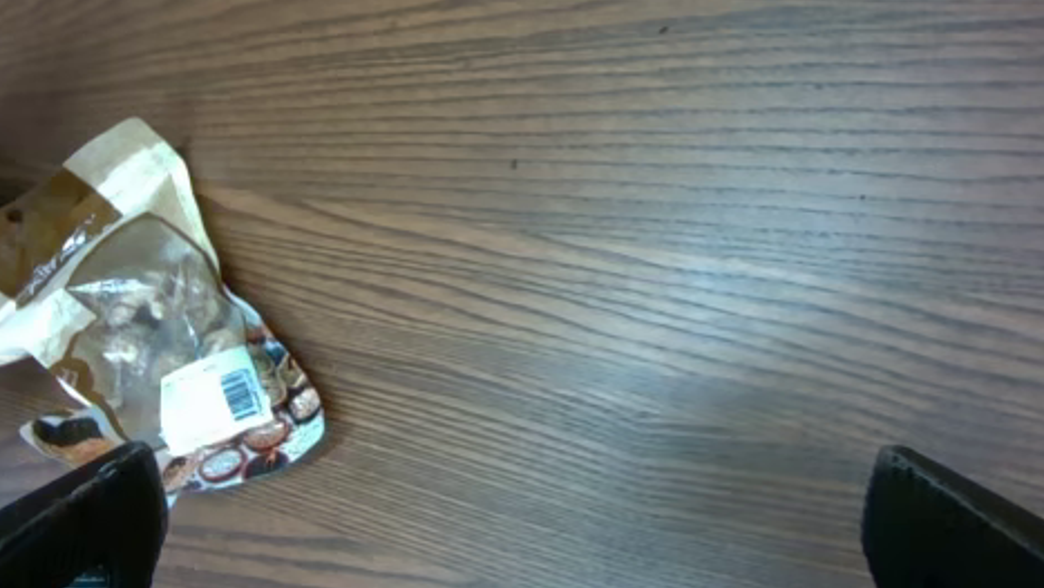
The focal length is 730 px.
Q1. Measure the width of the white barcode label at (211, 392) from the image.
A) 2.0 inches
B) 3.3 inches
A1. A)

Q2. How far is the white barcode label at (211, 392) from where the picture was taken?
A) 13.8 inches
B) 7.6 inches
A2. A)

